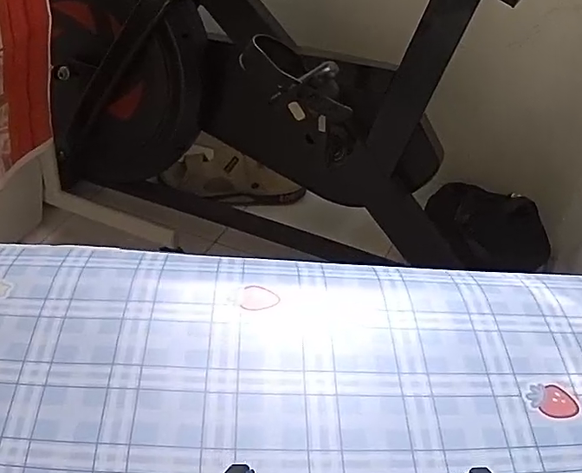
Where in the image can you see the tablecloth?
x=110, y=382
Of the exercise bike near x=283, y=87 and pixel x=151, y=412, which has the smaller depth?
pixel x=151, y=412
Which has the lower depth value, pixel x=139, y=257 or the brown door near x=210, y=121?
no brown door in view
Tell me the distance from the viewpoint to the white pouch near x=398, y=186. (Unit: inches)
no white pouch visible
